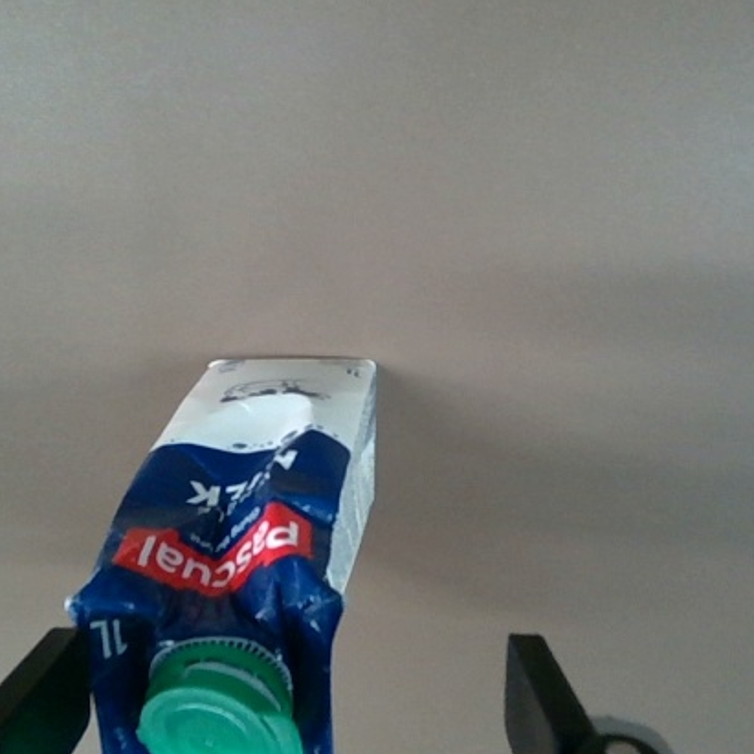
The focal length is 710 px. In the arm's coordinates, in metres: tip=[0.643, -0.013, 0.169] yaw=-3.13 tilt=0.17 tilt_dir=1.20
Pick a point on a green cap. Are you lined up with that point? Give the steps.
Green cap: pixel (219, 727)
Where the gripper would land: (304, 650)
Error right in the picture ≈ -0.014 m
Error up in the picture ≈ 0.001 m
Picture right, in the arm's axes = (cos(yaw), sin(yaw)) = (cos(-3.13), sin(-3.13)) = (-1.000, -0.012)
Picture up, in the arm's axes = (-sin(yaw), cos(yaw)) = (0.012, -1.000)
Move = error right · picture right + error up · picture up = -0.014 · (-1.000, -0.012) + 0.001 · (0.012, -1.000) = (0.014, -0.001) m
New position = tip + move = (0.643, -0.013) + (0.014, -0.001) = (0.657, -0.014) m
Length of the move = √(0.014² + (-0.001)²) = 0.014 m
Lined up (within 0.02 m)? 0.014 < 0.02, so yes
